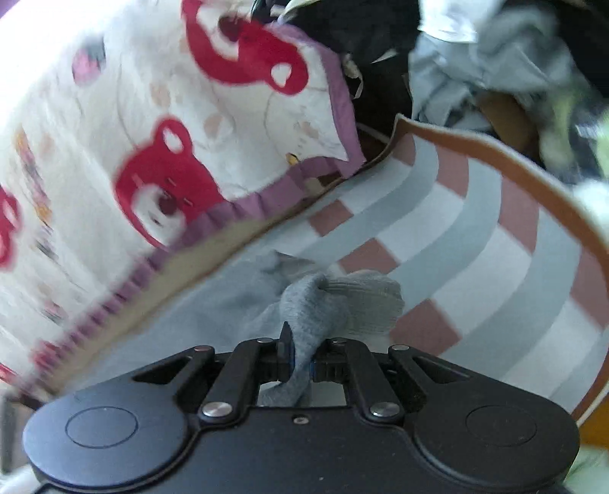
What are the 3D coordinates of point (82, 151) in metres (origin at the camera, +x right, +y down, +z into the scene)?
(-0.342, -0.179, 0.325)

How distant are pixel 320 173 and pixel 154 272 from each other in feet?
1.19

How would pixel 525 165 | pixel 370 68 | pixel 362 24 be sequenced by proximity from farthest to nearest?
1. pixel 370 68
2. pixel 362 24
3. pixel 525 165

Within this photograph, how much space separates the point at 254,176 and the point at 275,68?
16.2 cm

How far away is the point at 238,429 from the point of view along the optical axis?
5.1 cm

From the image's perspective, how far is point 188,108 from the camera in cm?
33.0

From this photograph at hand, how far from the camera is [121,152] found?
13.83 inches

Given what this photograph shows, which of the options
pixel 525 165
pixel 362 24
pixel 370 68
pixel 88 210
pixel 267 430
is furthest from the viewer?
pixel 88 210

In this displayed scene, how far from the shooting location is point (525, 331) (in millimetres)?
216

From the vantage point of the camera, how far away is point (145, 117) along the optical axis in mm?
334

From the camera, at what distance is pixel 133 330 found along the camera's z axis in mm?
562

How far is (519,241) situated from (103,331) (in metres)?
0.78

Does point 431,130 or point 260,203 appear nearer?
point 431,130

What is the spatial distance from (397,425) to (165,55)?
1.487 feet

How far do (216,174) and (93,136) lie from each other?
21.7 centimetres

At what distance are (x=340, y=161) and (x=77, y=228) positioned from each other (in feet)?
1.58

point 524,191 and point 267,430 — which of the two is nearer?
point 267,430

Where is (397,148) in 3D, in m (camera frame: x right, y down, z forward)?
(0.171, -0.203, 0.445)

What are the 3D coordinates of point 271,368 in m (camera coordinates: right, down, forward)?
(-0.009, 0.035, 0.093)

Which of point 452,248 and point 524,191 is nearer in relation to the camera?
point 524,191

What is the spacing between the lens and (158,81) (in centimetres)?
30.0

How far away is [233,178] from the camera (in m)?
0.40

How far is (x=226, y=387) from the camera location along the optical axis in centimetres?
6.5
